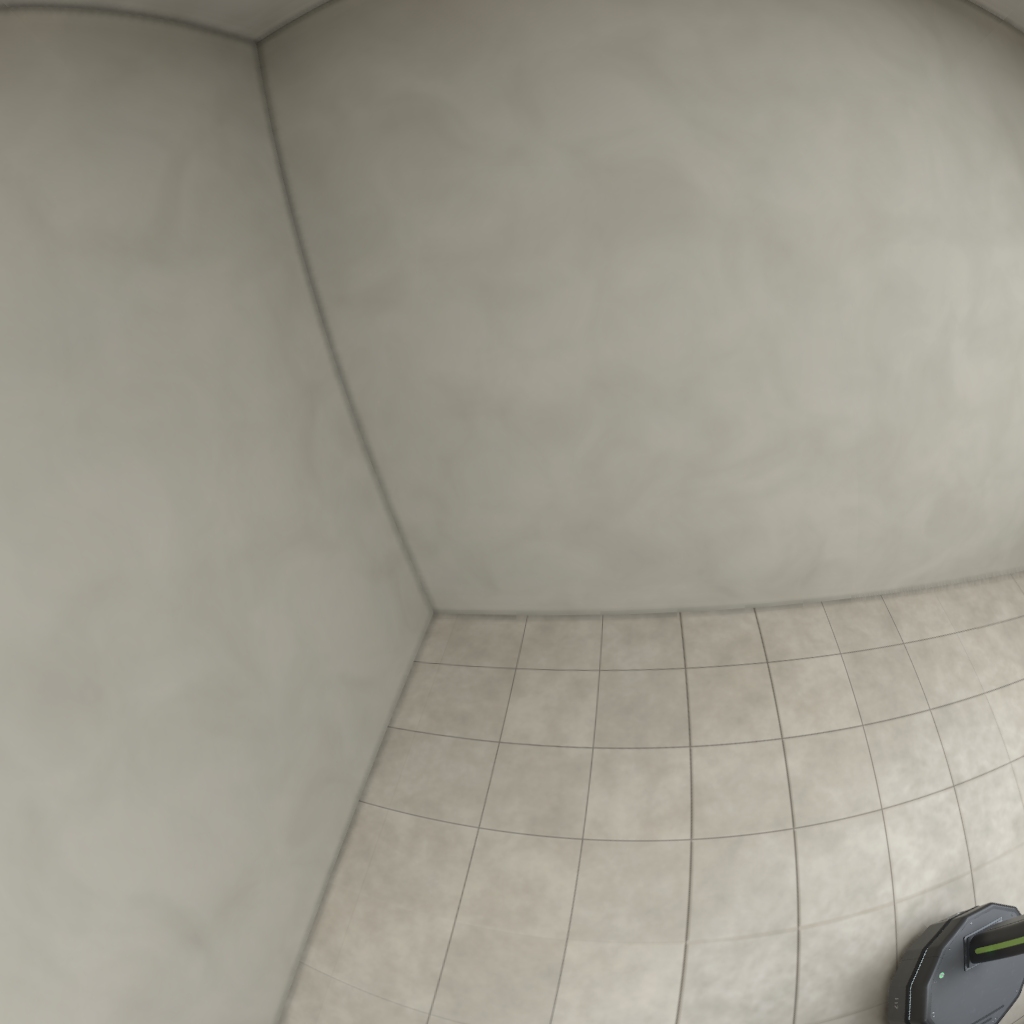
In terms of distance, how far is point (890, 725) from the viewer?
1231 millimetres

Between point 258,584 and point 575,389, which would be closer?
point 258,584

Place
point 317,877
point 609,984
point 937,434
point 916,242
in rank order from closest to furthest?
point 609,984
point 916,242
point 317,877
point 937,434

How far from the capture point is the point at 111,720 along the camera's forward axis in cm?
64.2

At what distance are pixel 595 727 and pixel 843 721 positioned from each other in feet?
3.626

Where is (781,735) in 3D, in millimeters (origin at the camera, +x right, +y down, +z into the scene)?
(1104, 916, 1408)

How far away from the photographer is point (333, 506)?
1.628 m

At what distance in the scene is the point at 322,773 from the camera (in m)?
1.360

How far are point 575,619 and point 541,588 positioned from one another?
25.5 centimetres

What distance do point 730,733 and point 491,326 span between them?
72.29 inches

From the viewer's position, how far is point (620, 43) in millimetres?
778

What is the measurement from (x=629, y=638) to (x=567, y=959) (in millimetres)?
1471

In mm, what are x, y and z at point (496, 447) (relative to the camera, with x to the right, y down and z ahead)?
(-62, -258, 1747)

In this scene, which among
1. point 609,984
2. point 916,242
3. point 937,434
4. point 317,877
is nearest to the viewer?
point 609,984

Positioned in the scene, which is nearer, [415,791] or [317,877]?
[317,877]

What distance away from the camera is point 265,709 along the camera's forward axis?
1162 mm

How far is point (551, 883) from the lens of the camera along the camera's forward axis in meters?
1.160

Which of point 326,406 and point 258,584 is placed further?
point 326,406

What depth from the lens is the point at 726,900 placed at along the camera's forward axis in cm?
94.9

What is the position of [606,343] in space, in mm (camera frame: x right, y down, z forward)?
(326, -581, 1421)

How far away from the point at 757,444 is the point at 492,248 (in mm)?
1209

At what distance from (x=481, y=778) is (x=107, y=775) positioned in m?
1.373

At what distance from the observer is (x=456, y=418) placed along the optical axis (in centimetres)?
170.2
